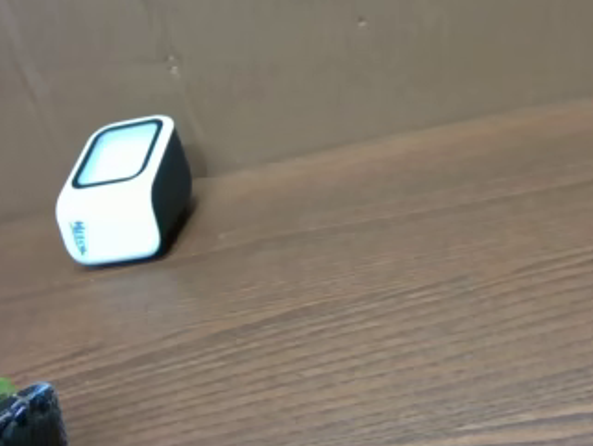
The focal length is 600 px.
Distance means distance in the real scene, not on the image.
| spatial distance the point at (407, 258) to the point at (167, 411) | 18.6 cm. |
| more distant of the point at (296, 411) / the point at (516, 163) | The point at (516, 163). |
| the point at (407, 258)/the point at (483, 30) closer to camera | The point at (407, 258). |
| further back: the point at (111, 324) or the point at (196, 26) | The point at (196, 26). |
| the point at (167, 411) camera distance | 36.2 cm. |
